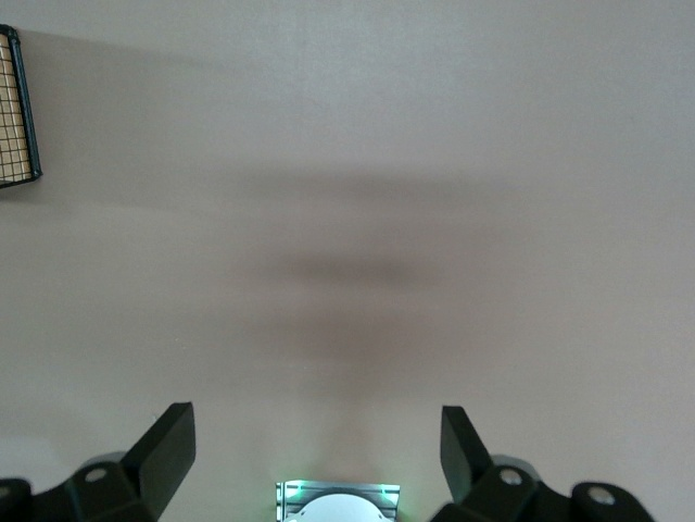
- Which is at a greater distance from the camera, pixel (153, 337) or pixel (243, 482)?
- Pixel (243, 482)
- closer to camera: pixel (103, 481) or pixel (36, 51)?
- Pixel (103, 481)
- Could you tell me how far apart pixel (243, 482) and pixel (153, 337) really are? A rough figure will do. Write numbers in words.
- Twenty-eight centimetres
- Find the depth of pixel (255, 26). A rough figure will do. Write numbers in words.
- Forty-four centimetres
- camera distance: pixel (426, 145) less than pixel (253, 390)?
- Yes
